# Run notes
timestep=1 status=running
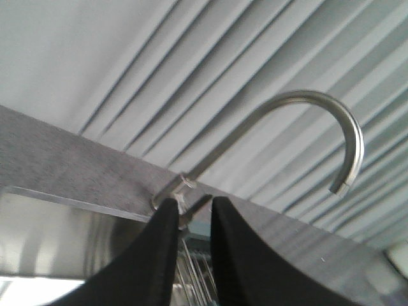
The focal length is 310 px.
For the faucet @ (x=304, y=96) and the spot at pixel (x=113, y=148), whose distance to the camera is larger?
Probably the spot at pixel (x=113, y=148).
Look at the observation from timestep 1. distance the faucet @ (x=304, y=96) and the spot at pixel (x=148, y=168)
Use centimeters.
roughly 39.0 cm
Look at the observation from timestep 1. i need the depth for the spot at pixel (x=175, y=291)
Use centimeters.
Depth: 66.0 cm.
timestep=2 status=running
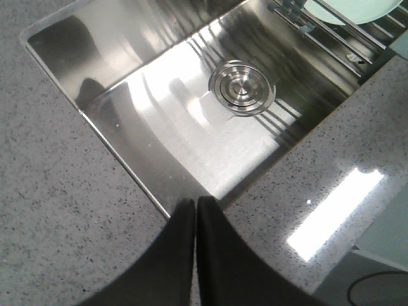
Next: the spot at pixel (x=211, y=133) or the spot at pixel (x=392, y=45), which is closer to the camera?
The spot at pixel (x=392, y=45) is the nearer one.
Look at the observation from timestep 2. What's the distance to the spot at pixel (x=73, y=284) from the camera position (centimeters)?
It's about 30.5 cm away.
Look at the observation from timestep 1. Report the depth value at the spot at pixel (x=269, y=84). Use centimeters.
70.9 cm.
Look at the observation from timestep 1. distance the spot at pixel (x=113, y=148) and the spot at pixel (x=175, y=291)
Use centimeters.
It comes to 33.1 cm.
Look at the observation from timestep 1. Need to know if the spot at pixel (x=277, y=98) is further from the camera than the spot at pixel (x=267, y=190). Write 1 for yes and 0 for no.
0
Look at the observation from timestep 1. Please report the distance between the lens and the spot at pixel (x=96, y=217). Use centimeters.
About 54.6 cm from the camera.
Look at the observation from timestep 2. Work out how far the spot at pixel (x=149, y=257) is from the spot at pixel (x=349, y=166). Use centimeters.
Around 33.4 cm.
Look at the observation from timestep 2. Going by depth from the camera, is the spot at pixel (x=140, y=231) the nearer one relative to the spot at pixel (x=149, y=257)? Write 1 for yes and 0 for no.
0
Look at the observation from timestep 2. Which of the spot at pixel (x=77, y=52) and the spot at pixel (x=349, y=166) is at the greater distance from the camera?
Looks like the spot at pixel (x=77, y=52).
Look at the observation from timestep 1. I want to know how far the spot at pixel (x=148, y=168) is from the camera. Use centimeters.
The camera is 73.5 cm from the spot at pixel (x=148, y=168).
